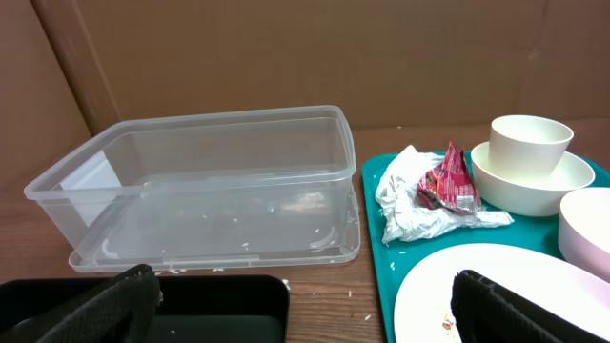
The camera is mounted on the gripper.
How far left/right must the TCP travel to sit in line with the large round white plate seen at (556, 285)? No need to be exact.
Right by 212 mm
does the white bowl seen at (585, 204) fall within 690 mm of gripper tips
Yes
What is the remaining forward travel for the fingers to reach the large round white plate? No need to be exact.
Around 120 mm
I need the distance from the fingertips to the black tray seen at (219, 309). No need to be exact.
Around 211 mm
Please report the up or down distance, in the wrist camera image, between the gripper's pointing line and the large round white plate. No need to be exact.
Down by 127 mm
